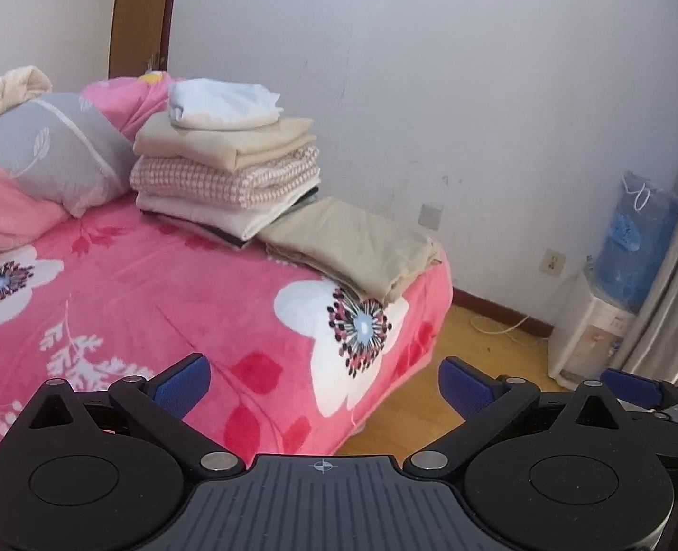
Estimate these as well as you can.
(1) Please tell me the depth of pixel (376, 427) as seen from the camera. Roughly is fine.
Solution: Its depth is about 854 mm.
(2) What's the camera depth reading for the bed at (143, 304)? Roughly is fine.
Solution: Estimated at 391 mm.
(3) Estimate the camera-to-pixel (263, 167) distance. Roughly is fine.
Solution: Looks like 510 mm.
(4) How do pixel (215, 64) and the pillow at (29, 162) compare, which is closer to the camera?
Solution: Closer: the pillow at (29, 162)
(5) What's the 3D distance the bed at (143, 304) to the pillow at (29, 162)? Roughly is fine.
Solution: Best guess: 376 mm.
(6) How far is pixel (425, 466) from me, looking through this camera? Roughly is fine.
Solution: I'd say 62 mm.
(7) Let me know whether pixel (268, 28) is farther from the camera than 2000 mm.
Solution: no
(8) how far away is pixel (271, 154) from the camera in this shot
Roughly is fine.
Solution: Around 522 mm.
